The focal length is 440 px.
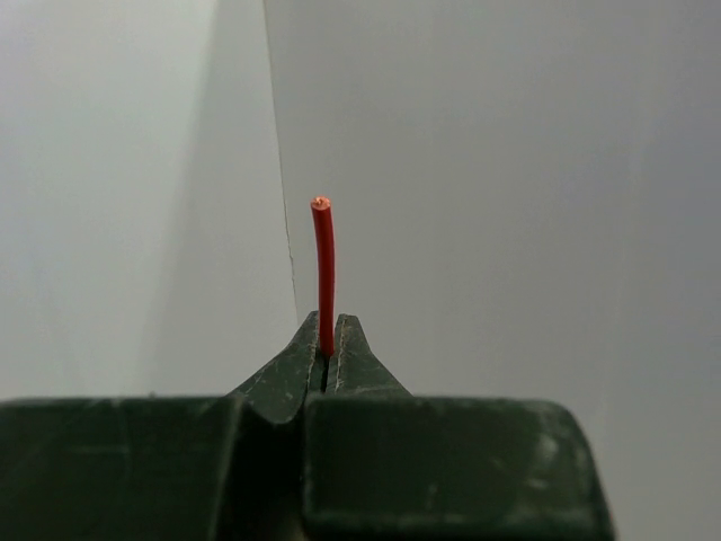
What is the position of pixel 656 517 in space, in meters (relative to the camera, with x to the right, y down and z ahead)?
(0.325, 0.260, 0.467)

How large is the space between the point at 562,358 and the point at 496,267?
12.0cm

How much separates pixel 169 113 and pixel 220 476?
0.457 m

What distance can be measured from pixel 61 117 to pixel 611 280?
1.618 ft

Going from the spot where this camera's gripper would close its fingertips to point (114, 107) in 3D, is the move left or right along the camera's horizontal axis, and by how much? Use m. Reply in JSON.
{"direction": "left", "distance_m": 0.196}

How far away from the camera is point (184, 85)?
17.36 inches

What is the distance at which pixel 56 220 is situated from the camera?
33.3 cm

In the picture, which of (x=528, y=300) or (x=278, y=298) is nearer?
(x=528, y=300)

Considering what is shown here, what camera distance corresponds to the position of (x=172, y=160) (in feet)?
1.419

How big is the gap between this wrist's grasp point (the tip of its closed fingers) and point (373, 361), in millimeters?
48

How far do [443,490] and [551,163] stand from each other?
0.441m

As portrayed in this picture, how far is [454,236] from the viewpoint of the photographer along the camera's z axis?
19.06 inches

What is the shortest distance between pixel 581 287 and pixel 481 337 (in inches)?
4.77

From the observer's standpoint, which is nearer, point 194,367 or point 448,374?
point 194,367

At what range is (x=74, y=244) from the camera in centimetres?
34.8

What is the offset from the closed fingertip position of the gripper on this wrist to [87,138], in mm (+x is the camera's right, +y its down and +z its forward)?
(-207, -126, 202)

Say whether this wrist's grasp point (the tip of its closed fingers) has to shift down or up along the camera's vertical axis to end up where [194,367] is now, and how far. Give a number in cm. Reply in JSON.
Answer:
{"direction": "down", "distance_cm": 8.4}

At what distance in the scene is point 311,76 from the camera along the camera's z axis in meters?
0.510

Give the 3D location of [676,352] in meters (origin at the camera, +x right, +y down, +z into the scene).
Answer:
(0.306, 0.073, 0.412)

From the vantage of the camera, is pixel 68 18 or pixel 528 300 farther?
pixel 528 300

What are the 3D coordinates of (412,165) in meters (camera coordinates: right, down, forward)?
(0.066, -0.119, 0.482)

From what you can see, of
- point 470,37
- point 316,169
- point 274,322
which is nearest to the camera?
point 470,37

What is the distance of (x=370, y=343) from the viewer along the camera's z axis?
588 millimetres

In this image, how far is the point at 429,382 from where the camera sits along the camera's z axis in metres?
0.561

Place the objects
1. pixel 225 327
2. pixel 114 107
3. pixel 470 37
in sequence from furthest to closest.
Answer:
pixel 225 327, pixel 470 37, pixel 114 107

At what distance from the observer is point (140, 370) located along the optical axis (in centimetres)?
42.0

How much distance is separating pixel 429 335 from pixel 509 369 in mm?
99
